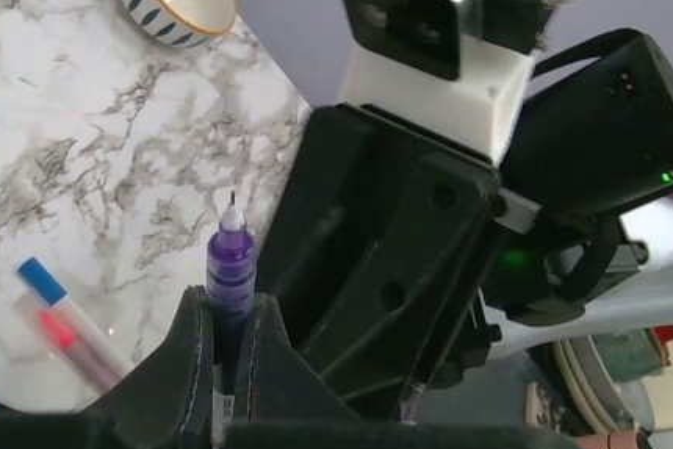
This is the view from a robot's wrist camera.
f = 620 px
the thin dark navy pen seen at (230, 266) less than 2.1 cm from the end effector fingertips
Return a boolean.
false
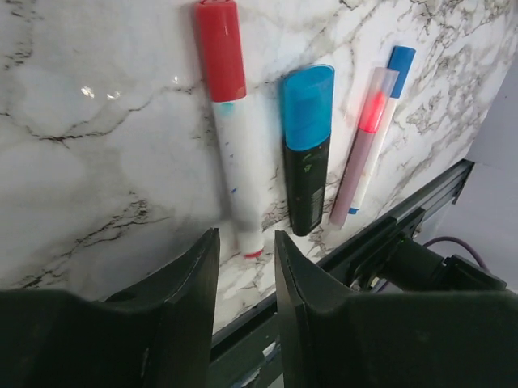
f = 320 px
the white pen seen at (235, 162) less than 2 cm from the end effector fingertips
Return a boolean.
false
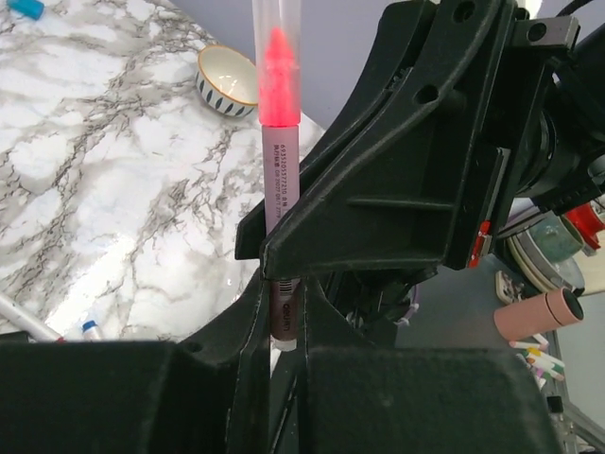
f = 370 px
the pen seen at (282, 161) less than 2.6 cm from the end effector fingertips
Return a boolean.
false
